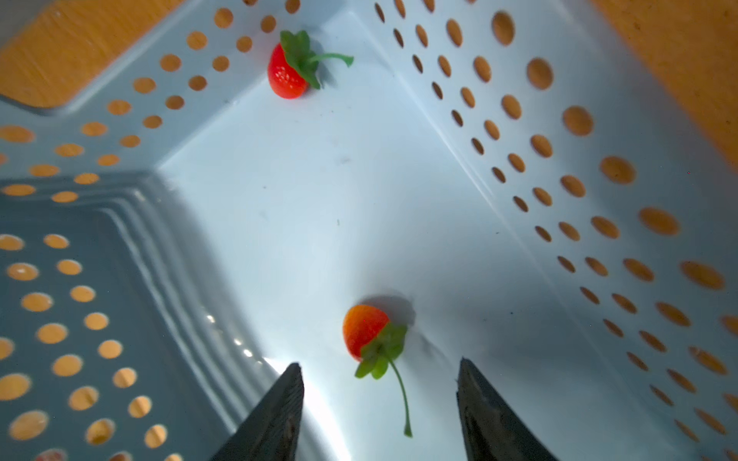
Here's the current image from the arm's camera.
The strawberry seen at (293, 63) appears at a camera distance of 13.4 cm.
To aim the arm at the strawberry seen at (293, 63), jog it 4.1 cm left and 10.0 cm up.
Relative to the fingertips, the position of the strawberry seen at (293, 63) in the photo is higher.
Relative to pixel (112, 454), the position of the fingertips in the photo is higher.
